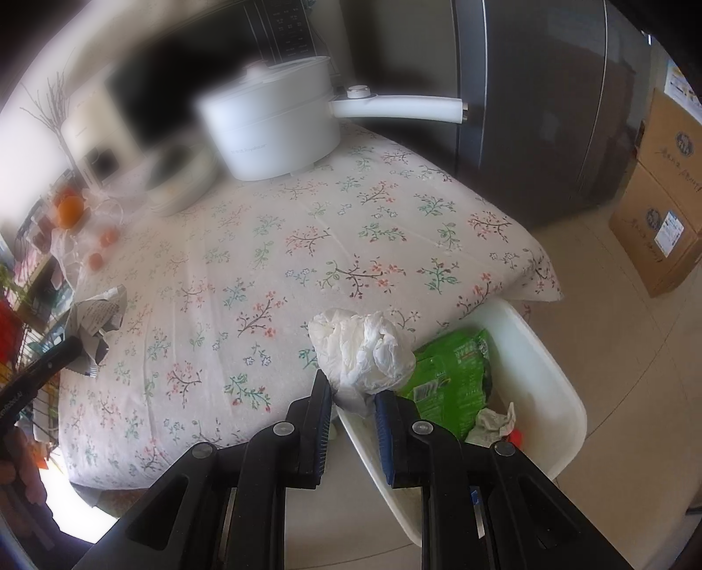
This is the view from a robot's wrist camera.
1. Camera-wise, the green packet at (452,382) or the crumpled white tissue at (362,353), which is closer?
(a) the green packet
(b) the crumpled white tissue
(b) the crumpled white tissue
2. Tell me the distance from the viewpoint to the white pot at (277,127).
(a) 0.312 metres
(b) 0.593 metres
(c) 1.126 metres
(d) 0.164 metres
(a) 0.312 metres
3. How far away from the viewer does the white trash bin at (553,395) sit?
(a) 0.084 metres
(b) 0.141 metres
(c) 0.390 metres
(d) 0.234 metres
(d) 0.234 metres
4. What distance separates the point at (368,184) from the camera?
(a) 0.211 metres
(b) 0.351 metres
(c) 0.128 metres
(b) 0.351 metres
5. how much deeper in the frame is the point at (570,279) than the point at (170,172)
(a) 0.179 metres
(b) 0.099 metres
(a) 0.179 metres
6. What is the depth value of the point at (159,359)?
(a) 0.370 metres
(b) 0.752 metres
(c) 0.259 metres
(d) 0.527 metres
(c) 0.259 metres
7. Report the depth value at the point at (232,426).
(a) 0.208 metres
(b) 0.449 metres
(a) 0.208 metres
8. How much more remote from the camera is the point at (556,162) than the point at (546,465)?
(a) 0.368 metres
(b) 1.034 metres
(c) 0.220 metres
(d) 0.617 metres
(c) 0.220 metres
